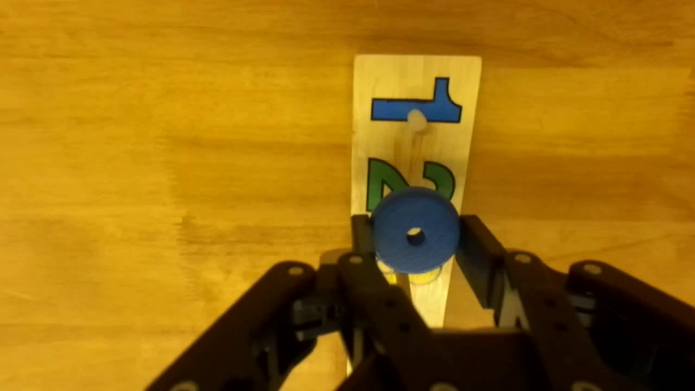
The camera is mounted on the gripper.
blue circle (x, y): (400,251)
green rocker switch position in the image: Not found
